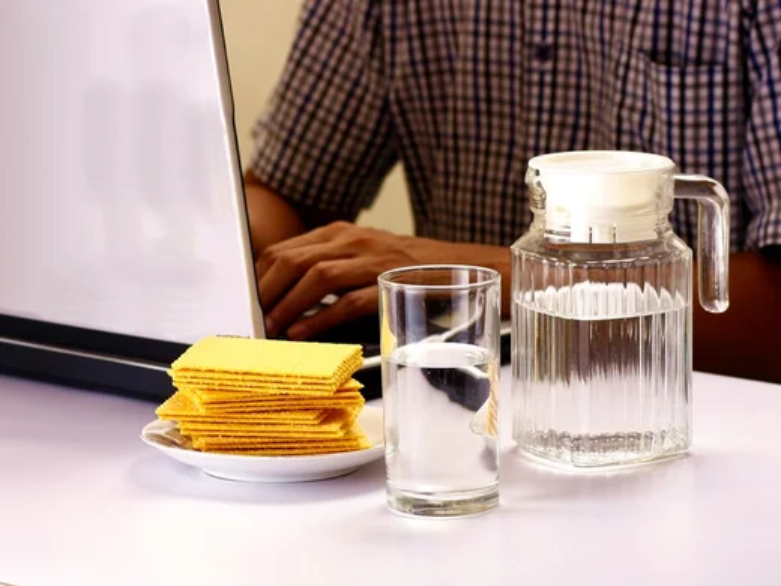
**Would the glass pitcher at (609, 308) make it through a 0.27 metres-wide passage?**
Yes.

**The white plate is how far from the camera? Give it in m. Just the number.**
1.29

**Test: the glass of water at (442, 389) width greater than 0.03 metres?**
Yes.

